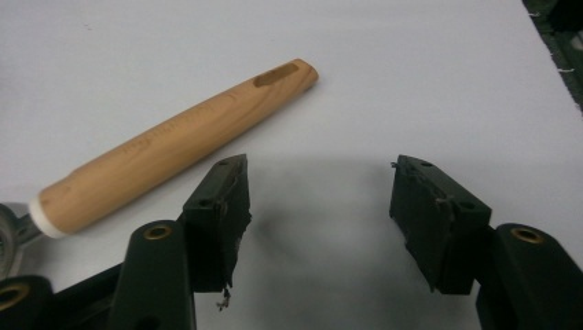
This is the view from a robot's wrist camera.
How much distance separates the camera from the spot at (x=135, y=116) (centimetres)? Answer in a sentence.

The spot at (x=135, y=116) lies at roughly 14.9 centimetres from the camera.

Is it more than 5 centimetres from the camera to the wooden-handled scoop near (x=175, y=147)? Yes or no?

yes

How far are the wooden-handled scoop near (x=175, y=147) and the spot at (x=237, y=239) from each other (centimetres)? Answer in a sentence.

The estimated distance from the spot at (x=237, y=239) to the wooden-handled scoop near (x=175, y=147) is 5.0 centimetres.

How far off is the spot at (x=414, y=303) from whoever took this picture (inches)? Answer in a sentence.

In camera coordinates, the spot at (x=414, y=303) has a depth of 3.7 inches.

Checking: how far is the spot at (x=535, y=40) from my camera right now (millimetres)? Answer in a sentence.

The camera is separated from the spot at (x=535, y=40) by 148 millimetres.

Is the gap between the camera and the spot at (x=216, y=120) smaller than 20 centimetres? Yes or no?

yes

